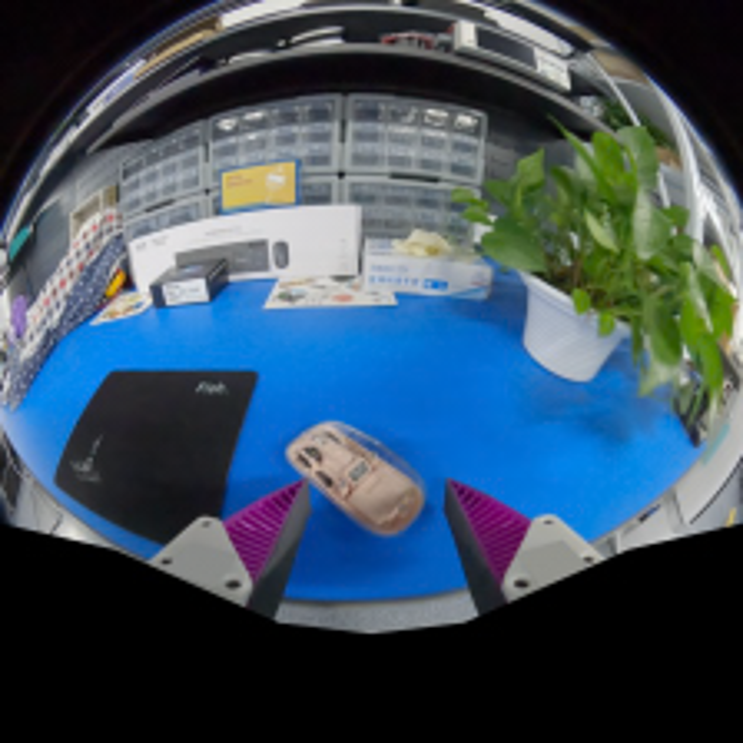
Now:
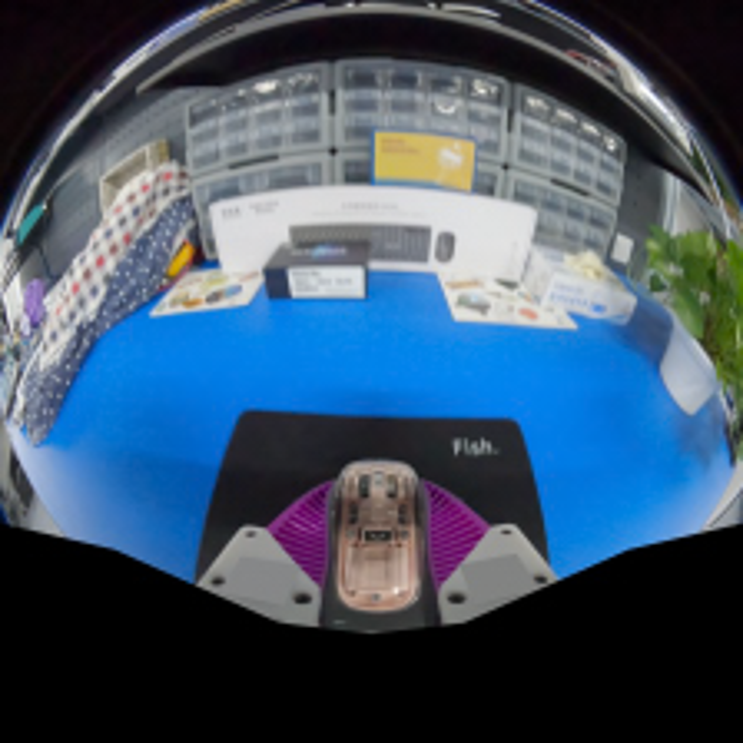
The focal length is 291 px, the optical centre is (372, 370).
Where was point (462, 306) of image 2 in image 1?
[278, 299]
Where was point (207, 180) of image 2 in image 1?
[132, 222]
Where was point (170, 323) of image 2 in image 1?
[99, 329]
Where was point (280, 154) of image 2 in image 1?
[175, 198]
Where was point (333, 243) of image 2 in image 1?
[198, 263]
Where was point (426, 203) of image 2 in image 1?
[260, 221]
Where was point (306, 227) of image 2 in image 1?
[184, 253]
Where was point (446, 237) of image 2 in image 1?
[279, 246]
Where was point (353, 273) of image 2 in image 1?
[198, 283]
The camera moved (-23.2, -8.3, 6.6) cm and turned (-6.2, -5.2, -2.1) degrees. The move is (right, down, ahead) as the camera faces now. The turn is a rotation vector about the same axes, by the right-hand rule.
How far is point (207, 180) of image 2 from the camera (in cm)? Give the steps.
Match in image 1: (132, 222)
Lens distortion: too large to triangulate
Depth ≈ 38.8 cm
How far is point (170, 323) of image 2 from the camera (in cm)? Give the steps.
Match in image 1: (99, 329)
Lens distortion: too large to triangulate
Depth ≈ 37.1 cm
